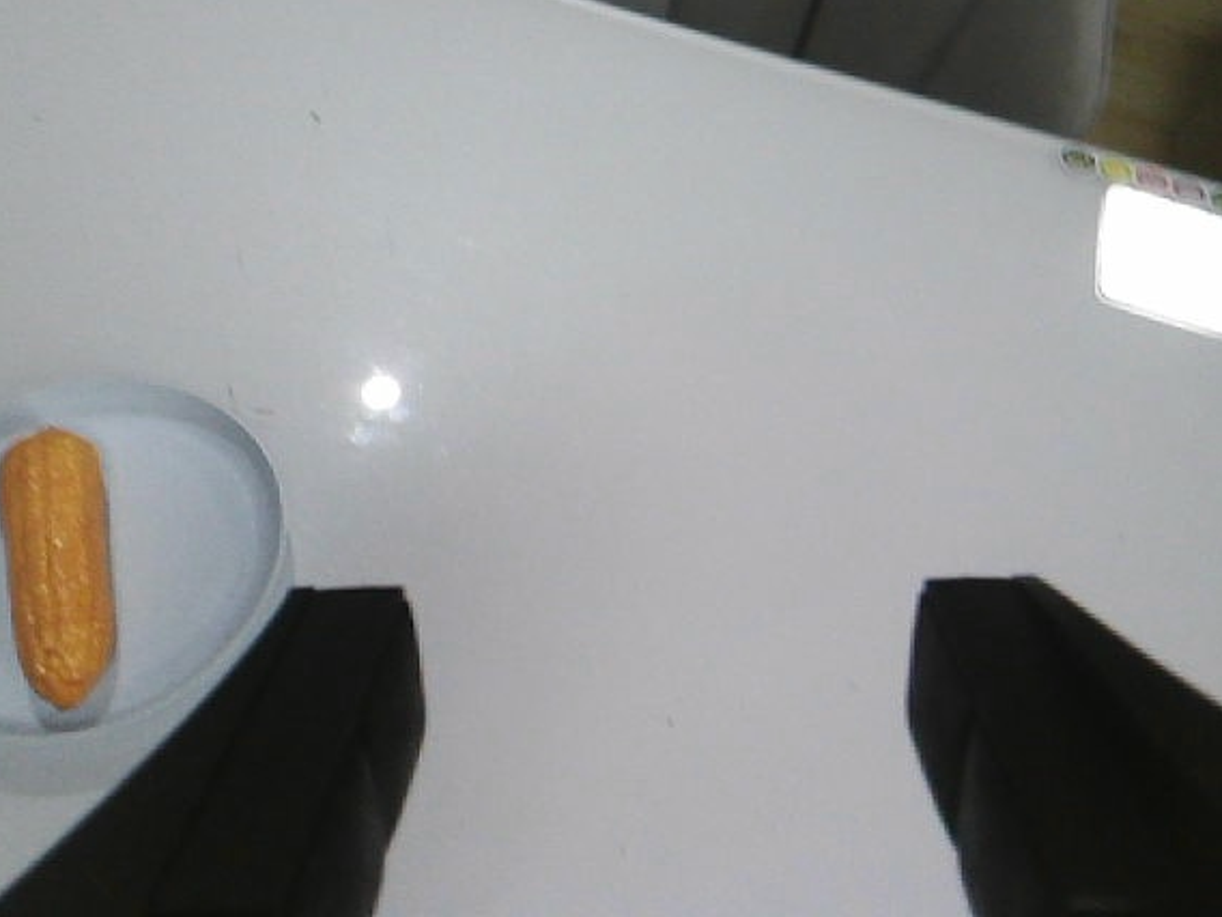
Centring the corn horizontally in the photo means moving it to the right.
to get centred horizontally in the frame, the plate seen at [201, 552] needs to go right.
